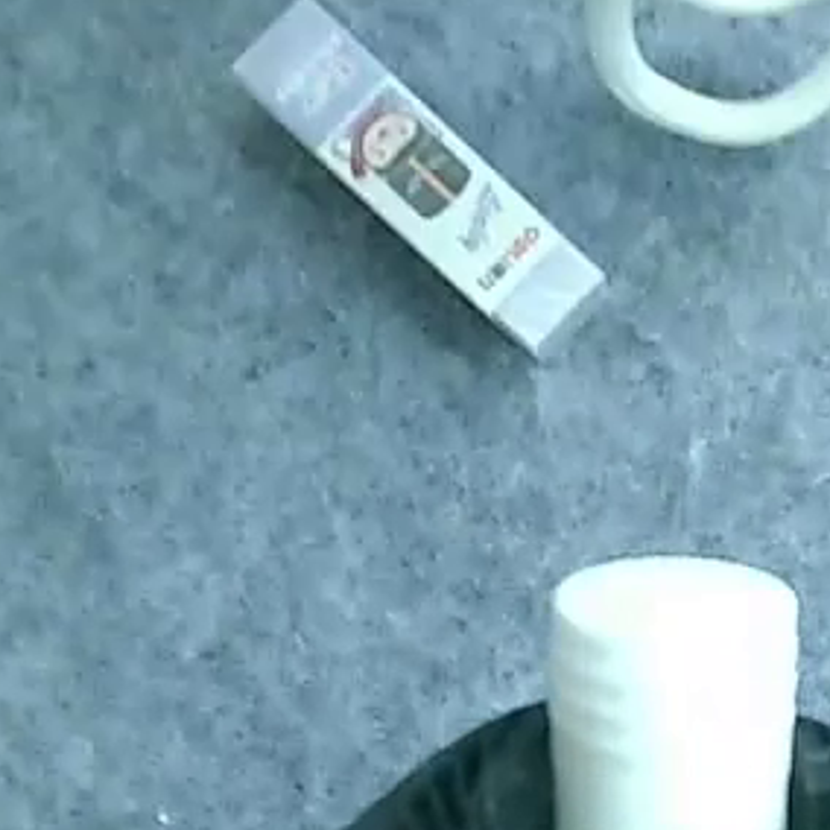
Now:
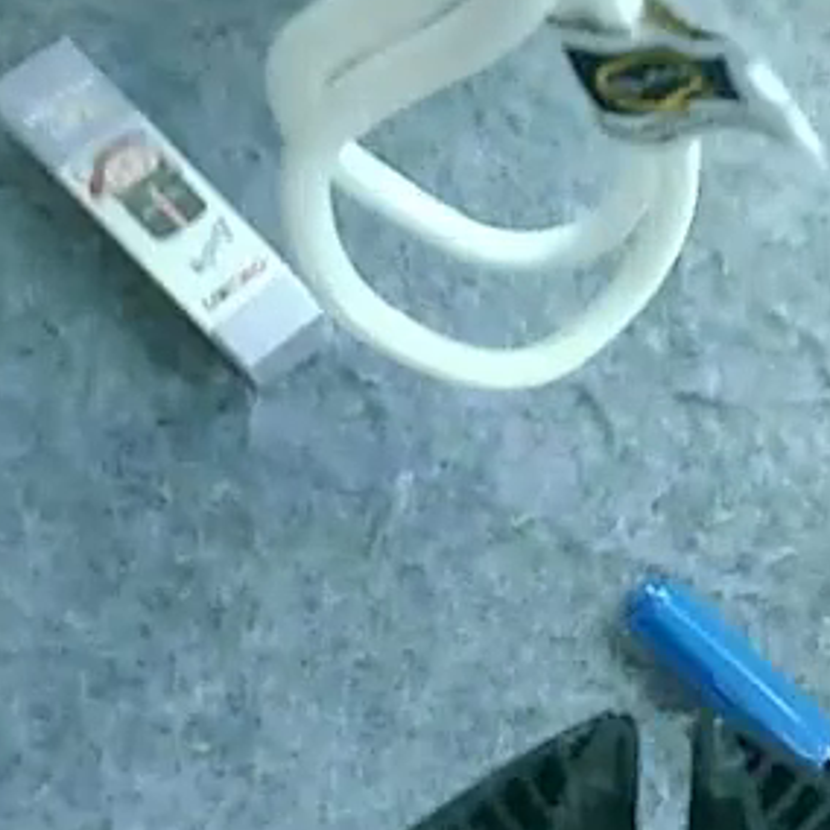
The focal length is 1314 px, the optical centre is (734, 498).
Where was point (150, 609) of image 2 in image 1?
[463, 602]
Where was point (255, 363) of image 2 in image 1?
[537, 342]
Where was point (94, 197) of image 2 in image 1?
[357, 176]
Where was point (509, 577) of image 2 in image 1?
[812, 541]
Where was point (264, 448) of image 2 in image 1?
[553, 425]
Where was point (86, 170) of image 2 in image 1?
[345, 147]
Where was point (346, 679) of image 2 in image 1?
hidden
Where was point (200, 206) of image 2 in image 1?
[464, 174]
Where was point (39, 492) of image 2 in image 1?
[344, 490]
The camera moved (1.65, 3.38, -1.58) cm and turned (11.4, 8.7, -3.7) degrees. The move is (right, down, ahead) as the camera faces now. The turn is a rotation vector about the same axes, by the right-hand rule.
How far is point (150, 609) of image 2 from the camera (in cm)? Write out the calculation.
Same point in image 1: (463, 602)
Lens distortion: small
With the camera's turn undone = (463, 602) rotated by (-11.4, -8.7, 3.7) degrees = (216, 858)
Parallax in y = 858 - 609 = 249 px
Pixels from centre = 858 - 498 = 360 px
Depth = (focal length × move down - pixels from centre × move ahead) / parallax = (1314 × 3.38 - 360 × (-1.58)) / 249 = (4441.32 - (-568.8)) / 249 = 5010.12 / 249 = 20.1 cm
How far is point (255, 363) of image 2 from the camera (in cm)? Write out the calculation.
Same point in image 1: (537, 342)
Lens distortion: small
With the camera's turn undone = (537, 342) rotated by (-11.4, -8.7, 3.7) degrees = (330, 584)
Parallax in y = 584 - 363 = 221 px
Pixels from centre = 584 - 498 = 86 px
Depth = (focal length × move down - pixels from centre × move ahead) / parallax = (1314 × 3.38 - 86 × (-1.58)) / 221 = (4441.32 - (-135.88)) / 221 = 4577.2 / 221 = 20.7 cm
